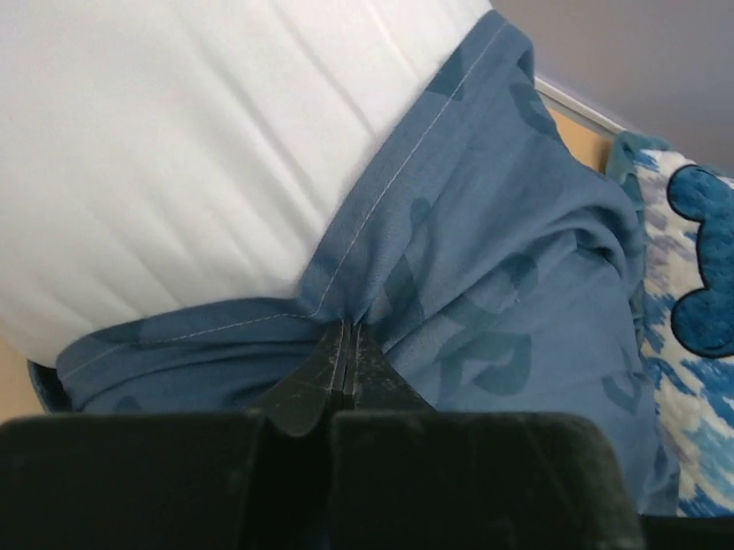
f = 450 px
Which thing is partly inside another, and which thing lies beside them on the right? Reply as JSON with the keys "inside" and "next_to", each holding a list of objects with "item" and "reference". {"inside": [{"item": "white pillow", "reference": "blue pillowcase"}], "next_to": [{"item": "blue and white patterned fabric item", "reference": "blue pillowcase"}]}
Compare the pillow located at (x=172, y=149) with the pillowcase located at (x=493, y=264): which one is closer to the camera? pillow
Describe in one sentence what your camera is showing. My dark gripper is at a blue patterned pillowcase that partly covers a white pillow, with a blue and white patterned fabric item off to the right.
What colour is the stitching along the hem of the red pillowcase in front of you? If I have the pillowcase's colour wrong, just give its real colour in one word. Blue
